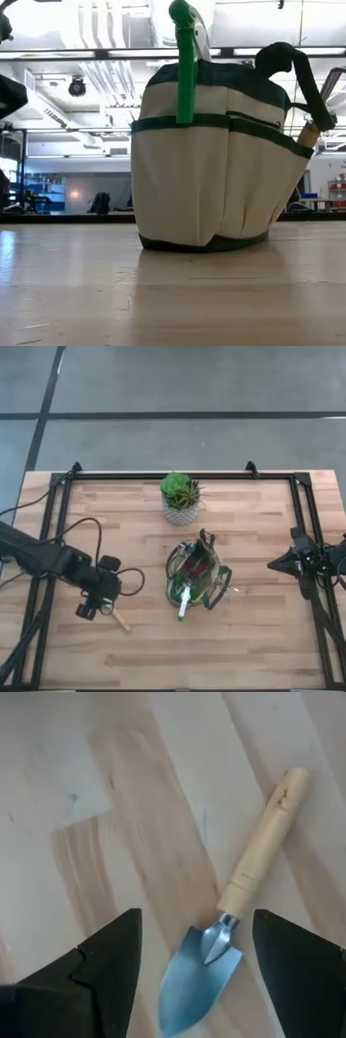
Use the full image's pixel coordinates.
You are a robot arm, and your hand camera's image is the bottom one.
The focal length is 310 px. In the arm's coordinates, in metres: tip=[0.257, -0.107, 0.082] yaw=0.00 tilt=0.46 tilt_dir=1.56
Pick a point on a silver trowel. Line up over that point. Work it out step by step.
Silver trowel: pixel (199, 977)
Where the gripper would land: (187, 913)
Offset right in the picture ≈ 0.007 m
Offset up in the picture ≈ -0.036 m
Picture right, in the arm's axes = (cos(yaw), sin(yaw)) = (cos(0.00), sin(0.00)) = (1.000, 0.000)
Picture up, in the arm's axes = (-sin(yaw), cos(yaw)) = (0.000, 1.000)
Move = offset right · picture right + offset up · picture up = 0.007 · (1.000, 0.000) + (-0.036) · (0.000, 1.000) = (0.007, -0.036) m
Goal = tip + move = (0.257, -0.107) + (0.007, -0.036) = (0.264, -0.143) m
Length of the move = √(0.007² + (-0.036)²) = 0.037 m
Lined up before moving (within 0.02 m)? 0.037 ≥ 0.02, so no
